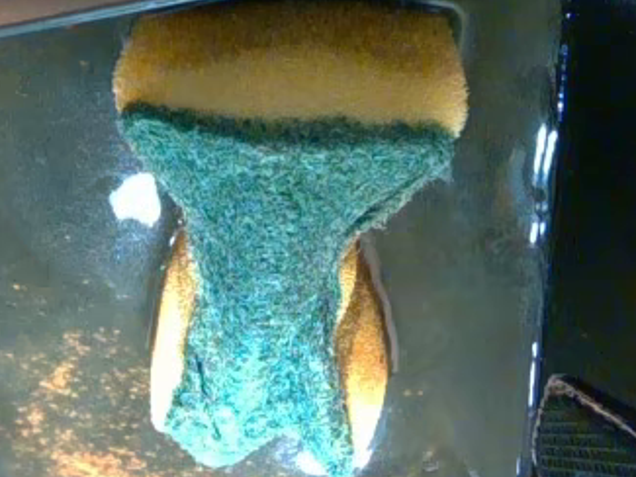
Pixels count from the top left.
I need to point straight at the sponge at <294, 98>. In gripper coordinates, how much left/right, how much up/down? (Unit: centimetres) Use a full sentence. The alignment correction needed for the sponge at <294, 98> in the tool frame is 1 centimetre right and 4 centimetres up.
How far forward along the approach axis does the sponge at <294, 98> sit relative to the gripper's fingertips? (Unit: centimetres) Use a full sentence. Along where the gripper points, the separation between its tips and the sponge at <294, 98> is 2 centimetres.
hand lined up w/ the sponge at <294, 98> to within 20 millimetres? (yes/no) No
